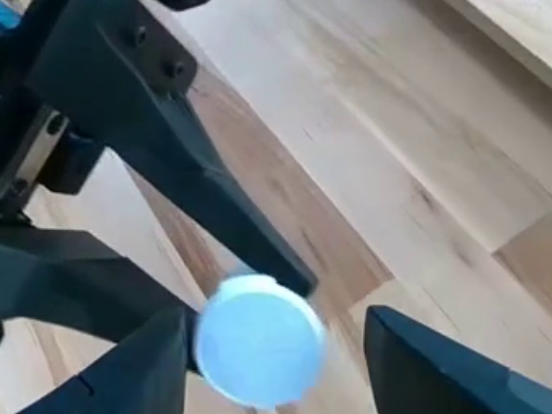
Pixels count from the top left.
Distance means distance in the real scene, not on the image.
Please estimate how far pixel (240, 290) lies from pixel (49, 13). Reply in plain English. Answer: It comes to 8.0 centimetres.
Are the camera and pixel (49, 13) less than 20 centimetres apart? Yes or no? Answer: Yes
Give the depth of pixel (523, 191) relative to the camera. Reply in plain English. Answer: Maybe 28.4 centimetres.
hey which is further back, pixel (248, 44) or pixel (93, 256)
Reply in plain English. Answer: Pixel (248, 44) is the farther one.
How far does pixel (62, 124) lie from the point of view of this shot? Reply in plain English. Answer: Estimated at 13.7 centimetres.
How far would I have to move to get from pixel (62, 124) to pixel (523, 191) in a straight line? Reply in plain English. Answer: Looks like 23.6 centimetres.
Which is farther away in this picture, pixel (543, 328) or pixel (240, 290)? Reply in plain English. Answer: Pixel (543, 328) is the farther one.
